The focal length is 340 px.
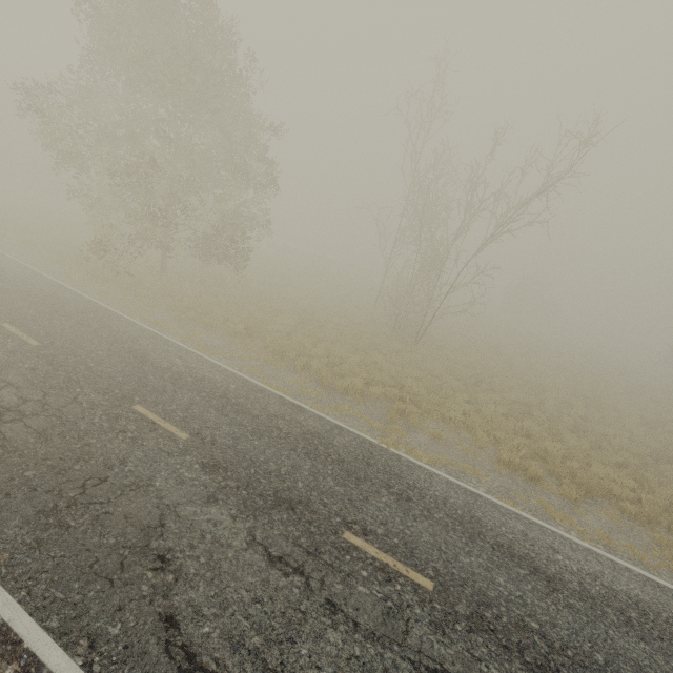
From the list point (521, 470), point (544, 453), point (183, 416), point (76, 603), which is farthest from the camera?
point (544, 453)

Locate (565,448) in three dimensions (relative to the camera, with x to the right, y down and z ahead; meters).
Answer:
(8.81, 4.32, 12.97)

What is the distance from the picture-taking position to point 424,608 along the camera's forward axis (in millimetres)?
5566

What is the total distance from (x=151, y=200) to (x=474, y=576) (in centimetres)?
1777

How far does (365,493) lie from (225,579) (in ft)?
11.3

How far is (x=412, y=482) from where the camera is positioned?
8.56 meters

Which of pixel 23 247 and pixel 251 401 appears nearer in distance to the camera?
pixel 251 401

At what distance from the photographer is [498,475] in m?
10.3

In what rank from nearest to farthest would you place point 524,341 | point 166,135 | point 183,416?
point 183,416 < point 166,135 < point 524,341

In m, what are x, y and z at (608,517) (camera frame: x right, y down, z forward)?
(7.90, 5.27, 9.77)

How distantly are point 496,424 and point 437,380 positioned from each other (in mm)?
4197

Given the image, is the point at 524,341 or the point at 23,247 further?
the point at 524,341

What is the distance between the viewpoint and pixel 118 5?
13.5m

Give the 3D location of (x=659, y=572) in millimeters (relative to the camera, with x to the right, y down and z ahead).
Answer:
(7875, 5750, 8195)

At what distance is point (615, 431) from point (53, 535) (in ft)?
69.1

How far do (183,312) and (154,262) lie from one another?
781 centimetres

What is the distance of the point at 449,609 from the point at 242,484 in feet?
14.2

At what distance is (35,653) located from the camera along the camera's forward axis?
397cm

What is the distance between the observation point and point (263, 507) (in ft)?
21.5

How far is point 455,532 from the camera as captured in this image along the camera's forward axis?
7320 mm

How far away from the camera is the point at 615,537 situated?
9.02m

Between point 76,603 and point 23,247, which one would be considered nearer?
point 76,603

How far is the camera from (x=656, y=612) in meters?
6.82
